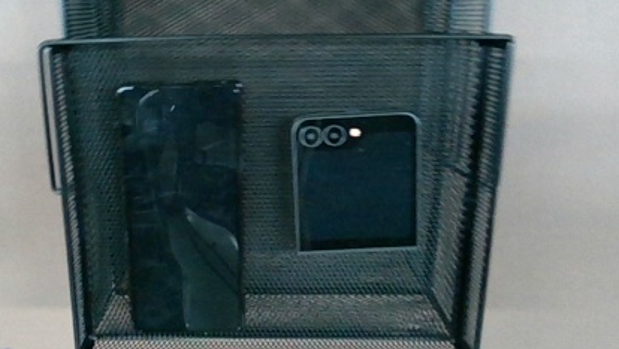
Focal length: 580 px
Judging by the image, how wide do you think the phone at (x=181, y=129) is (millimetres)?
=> About 66 millimetres, judging by the image.
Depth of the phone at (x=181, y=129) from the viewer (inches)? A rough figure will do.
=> It's about 13 inches away.
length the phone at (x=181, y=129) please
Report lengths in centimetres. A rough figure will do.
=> Estimated 15 centimetres.
